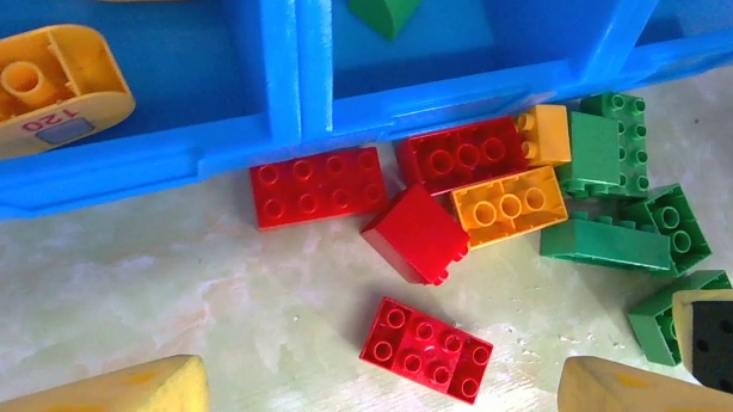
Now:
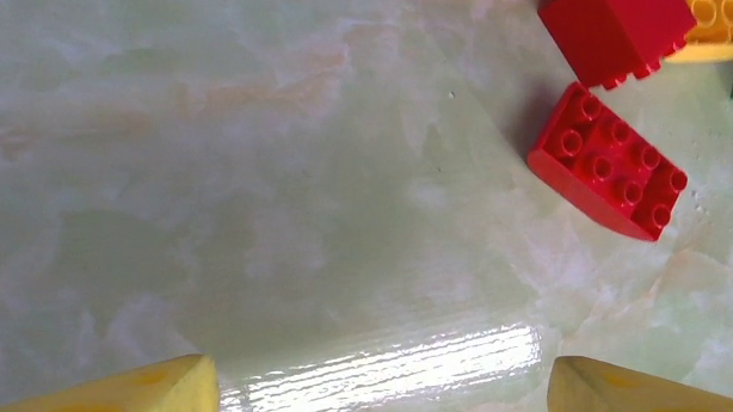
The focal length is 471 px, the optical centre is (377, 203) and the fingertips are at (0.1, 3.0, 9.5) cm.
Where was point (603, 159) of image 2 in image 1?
[412, 356]
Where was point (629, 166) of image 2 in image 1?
[438, 353]
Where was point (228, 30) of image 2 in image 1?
[112, 315]
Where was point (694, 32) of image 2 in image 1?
[477, 236]
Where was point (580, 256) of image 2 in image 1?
out of view
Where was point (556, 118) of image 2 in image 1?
[372, 331]
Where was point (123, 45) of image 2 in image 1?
[32, 349]
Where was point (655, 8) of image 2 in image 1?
[431, 237]
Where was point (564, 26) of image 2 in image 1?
[378, 246]
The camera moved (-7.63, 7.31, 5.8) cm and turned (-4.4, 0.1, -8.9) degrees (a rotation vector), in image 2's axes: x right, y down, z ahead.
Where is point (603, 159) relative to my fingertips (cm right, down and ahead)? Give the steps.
Match in image 1: (412, 356)
Lens distortion: small
Corrected for the turn = (412, 356) rotated by (4.4, -0.1, 8.9) degrees = (390, 320)
Shift in x = 390 − 603 = -213 px
Pixels from centre = 390 − 377 = 13 px
Depth = (focal length × move right − pixels from centre × move ahead) ÷ shift = (471 × (-7.63) − 13 × 5.8) ÷ (-213) = (-3593.73 − 75.4) ÷ (-213) = -3669.13 ÷ (-213) = 17.2 cm
Right of the camera = (x − centre x) × depth ÷ focal length = (603 − 377) × 17.2 ÷ 471 = 8.3 cm
Down from the camera = (y − centre y) × depth ÷ focal length = (159 − 203) × 17.2 ÷ 471 = -1.6 cm
Offset = (right, down, depth) − fingertips = (8.3, -1.6, 17.2) − (0.1, 3.0, 9.5) = (8.2, -4.6, 7.7) cm
Between the fingers? no
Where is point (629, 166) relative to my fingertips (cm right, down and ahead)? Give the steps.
Match in image 1: (438, 353)
Lens distortion: small
Corrected for the turn = (438, 353) rotated by (4.4, -0.1, 8.9) degrees = (415, 321)
Shift in x = 415 − 629 = -214 px
Pixels from centre = 415 − 377 = 38 px
Depth = (focal length × move right − pixels from centre × move ahead) ÷ shift = (471 × (-7.63) − 38 × 5.8) ÷ (-214) = (-3593.73 − 220.4) ÷ (-214) = -3814.13 ÷ (-214) = 17.8 cm
Right of the camera = (x − centre x) × depth ÷ focal length = (629 − 377) × 17.8 ÷ 471 = 9.5 cm
Down from the camera = (y − centre y) × depth ÷ focal length = (166 − 203) × 17.8 ÷ 471 = -1.4 cm
Offset = (right, down, depth) − fingertips = (9.5, -1.4, 17.8) − (0.1, 3.0, 9.5) = (9.4, -4.4, 8.3) cm
Between the fingers? no
